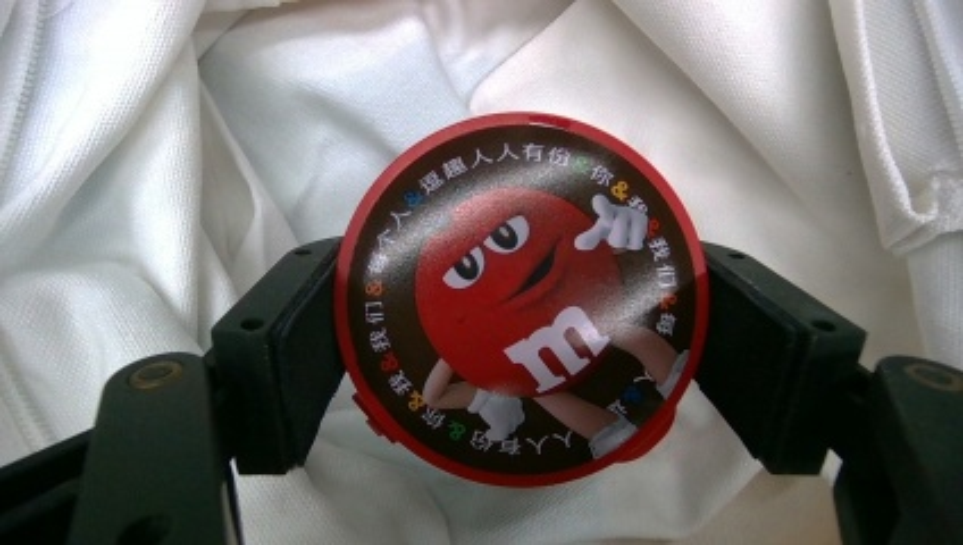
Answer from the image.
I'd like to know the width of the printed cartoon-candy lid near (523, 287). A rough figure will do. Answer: approx. 6 centimetres
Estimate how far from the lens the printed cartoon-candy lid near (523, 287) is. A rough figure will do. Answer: approx. 7 centimetres
